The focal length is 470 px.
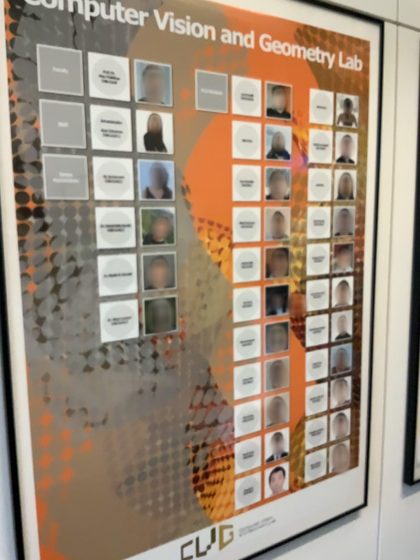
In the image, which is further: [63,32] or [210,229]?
[210,229]

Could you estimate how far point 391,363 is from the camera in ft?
4.49

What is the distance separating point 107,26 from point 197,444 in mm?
839

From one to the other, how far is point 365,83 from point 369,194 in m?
0.28

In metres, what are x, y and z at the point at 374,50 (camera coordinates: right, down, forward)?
(0.41, -0.56, 1.18)

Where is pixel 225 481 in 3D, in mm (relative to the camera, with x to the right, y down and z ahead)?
(37, 470, 1071)

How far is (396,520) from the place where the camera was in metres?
1.46

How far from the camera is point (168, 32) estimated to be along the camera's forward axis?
35.2 inches

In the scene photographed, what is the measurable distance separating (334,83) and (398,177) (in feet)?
1.09

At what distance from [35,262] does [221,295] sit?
0.39m

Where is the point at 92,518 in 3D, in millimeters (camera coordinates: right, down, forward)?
(-227, 473, 915)

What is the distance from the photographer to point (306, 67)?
1073mm

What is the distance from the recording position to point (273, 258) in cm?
107

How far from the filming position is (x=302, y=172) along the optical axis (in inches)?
43.1

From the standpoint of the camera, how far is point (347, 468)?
1.29 metres

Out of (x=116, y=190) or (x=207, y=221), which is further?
(x=207, y=221)

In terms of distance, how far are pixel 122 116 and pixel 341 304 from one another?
0.71 m

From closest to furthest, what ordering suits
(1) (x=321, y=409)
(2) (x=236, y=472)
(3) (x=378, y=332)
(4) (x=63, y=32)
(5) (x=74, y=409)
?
(4) (x=63, y=32) → (5) (x=74, y=409) → (2) (x=236, y=472) → (1) (x=321, y=409) → (3) (x=378, y=332)

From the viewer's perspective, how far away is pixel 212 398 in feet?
3.37

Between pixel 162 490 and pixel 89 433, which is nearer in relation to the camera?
pixel 89 433

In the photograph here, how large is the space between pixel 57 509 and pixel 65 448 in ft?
0.38

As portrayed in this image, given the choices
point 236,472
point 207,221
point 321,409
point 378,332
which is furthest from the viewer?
point 378,332

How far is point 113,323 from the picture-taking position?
90 cm
